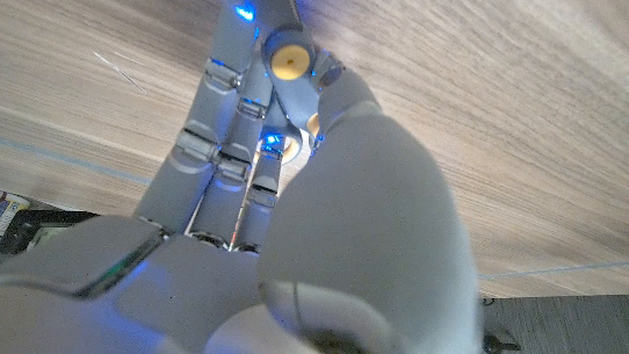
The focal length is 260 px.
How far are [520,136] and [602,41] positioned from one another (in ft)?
0.249

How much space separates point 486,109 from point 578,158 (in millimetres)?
106

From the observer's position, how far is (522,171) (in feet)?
0.828

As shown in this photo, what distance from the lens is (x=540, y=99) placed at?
0.183 metres

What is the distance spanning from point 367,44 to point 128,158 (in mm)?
325

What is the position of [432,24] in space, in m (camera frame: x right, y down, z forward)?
(0.064, -0.077, 0.149)

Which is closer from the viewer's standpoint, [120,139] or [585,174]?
[585,174]

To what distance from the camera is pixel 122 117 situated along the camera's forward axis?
0.253 m

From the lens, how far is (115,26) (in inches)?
6.61

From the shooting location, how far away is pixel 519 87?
17.7 cm

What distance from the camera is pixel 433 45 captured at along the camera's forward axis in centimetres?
15.9

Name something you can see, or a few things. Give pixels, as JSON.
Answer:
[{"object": "scissors", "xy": [286, 53]}]

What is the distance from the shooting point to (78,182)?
0.424m

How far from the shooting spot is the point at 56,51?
19.1 cm

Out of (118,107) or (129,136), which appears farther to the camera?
(129,136)

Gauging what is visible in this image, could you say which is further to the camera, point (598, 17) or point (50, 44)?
point (50, 44)

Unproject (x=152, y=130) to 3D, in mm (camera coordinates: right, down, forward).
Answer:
(-173, -45, 266)

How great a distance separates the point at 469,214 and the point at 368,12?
288 millimetres
